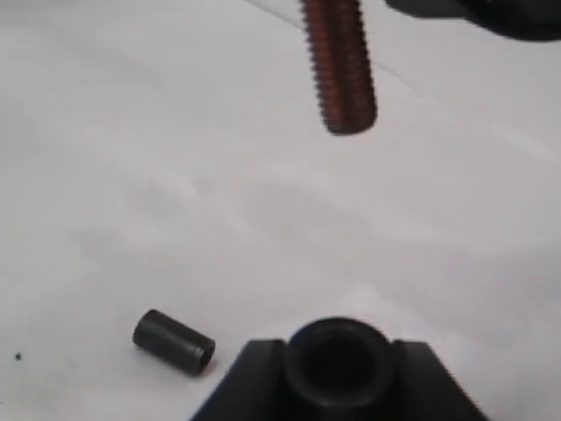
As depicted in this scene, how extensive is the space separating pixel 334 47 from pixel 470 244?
38.1 centimetres

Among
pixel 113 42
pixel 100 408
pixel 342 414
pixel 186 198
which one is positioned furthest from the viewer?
pixel 113 42

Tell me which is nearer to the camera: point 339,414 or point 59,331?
point 339,414

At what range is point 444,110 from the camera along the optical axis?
67.5 centimetres

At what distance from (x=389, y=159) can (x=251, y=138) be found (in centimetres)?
11.2

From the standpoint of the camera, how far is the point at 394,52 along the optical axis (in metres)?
0.712

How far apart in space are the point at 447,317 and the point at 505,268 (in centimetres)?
8.3

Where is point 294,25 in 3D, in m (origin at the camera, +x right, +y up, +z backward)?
(0.015, 0.204, -0.776)

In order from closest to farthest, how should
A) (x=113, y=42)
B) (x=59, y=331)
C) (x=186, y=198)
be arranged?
(x=59, y=331) → (x=186, y=198) → (x=113, y=42)

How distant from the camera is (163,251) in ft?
1.272

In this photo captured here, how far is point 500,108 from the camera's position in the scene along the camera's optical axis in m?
0.670

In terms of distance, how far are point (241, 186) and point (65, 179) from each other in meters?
0.107

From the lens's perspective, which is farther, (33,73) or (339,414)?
(33,73)

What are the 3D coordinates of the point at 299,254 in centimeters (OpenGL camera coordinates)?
(1.1, -2.6, -41.6)

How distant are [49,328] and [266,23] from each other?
1.662 ft

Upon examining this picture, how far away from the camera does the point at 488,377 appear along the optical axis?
1.193ft

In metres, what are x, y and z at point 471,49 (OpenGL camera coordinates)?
(0.183, 0.155, -0.666)

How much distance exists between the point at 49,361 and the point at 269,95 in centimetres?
34.5

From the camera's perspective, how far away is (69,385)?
0.980 ft

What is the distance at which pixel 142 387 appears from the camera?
0.307 metres

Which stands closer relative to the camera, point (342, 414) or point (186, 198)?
point (342, 414)

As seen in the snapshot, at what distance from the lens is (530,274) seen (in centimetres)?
46.0

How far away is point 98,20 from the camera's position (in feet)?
2.084
